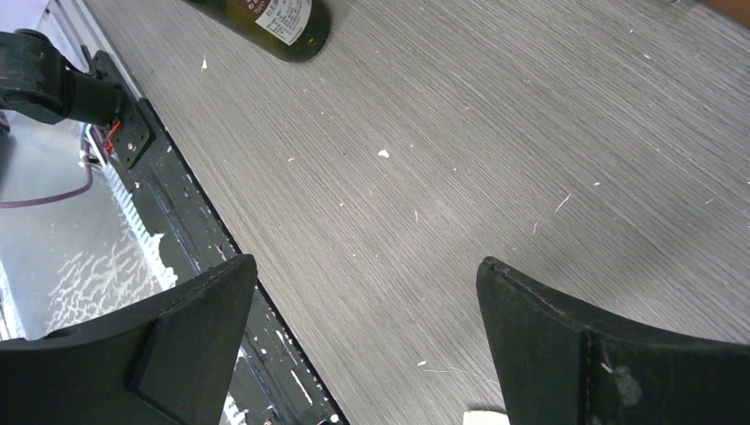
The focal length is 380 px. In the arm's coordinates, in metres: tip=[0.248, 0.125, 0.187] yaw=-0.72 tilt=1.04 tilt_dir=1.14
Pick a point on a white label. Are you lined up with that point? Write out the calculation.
White label: pixel (285, 17)
Where the gripper would land if lowered straight down: (462, 258)
Error right in the picture ≈ -0.133 m
Error up in the picture ≈ 0.208 m
Picture right, in the arm's axes = (cos(yaw), sin(yaw)) = (cos(-0.72), sin(-0.72)) = (0.752, -0.659)
Picture up, in the arm's axes = (-sin(yaw), cos(yaw)) = (0.659, 0.752)
Move = error right × picture right + error up × picture up = -0.133 × (0.752, -0.659) + 0.208 × (0.659, 0.752) = (0.037, 0.244) m
Target = tip + move = (0.248, 0.125) + (0.037, 0.244) = (0.285, 0.369) m
Distance to move = √(0.037² + 0.244²) = 0.247 m
Lined up (within 0.02 m)? 0.247 ≥ 0.02, so no
